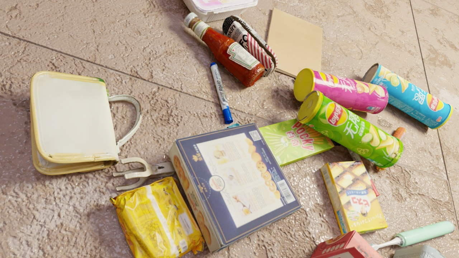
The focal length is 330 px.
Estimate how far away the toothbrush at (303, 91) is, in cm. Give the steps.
Edges: (310, 69), (332, 144)
Real size parallel to the image plane ≈ 17.5 cm
Size in pixels = sqrt((332 - 310)^2 + (144 - 69)^2) = 78 px
Distance = focal length * real size / size in pixels = 330 * 17.5 / 78 = 74.0 cm
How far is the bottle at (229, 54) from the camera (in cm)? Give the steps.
Edges: (187, 14), (258, 79)
Real size parallel to the image plane ≈ 20.9 cm
Size in pixels = sqrt((258 - 187)^2 + (79 - 14)^2) = 96 px
Distance = focal length * real size / size in pixels = 330 * 20.9 / 96 = 71.8 cm
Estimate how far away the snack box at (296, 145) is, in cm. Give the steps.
Edges: (275, 158), (330, 139)
Real size parallel to the image plane ≈ 11.9 cm
Size in pixels = sqrt((330 - 275)^2 + (158 - 139)^2) = 58 px
Distance = focal length * real size / size in pixels = 330 * 11.9 / 58 = 67.7 cm
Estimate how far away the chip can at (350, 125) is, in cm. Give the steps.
Edges: (303, 101), (399, 158)
Real size parallel to the image plane ≈ 22.8 cm
Size in pixels = sqrt((399 - 303)^2 + (158 - 101)^2) = 112 px
Distance = focal length * real size / size in pixels = 330 * 22.8 / 112 = 67.2 cm
